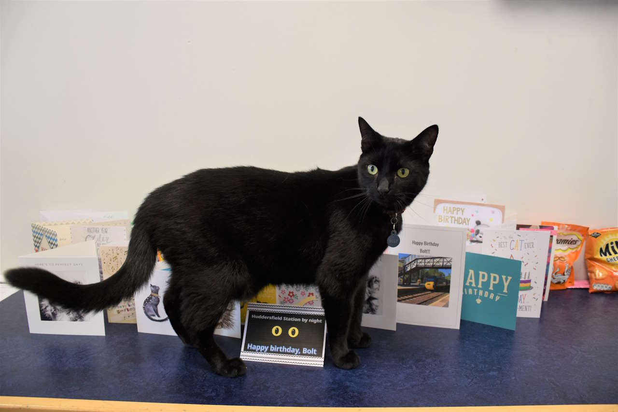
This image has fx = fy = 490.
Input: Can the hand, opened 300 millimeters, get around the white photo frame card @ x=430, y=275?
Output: yes
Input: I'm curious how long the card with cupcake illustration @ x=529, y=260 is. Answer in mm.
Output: approx. 155 millimeters
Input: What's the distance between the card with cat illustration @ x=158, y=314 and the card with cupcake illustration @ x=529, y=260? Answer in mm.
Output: approx. 623 millimeters
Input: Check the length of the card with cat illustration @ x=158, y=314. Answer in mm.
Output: approx. 170 millimeters
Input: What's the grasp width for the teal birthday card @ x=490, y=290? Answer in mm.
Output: approx. 114 millimeters
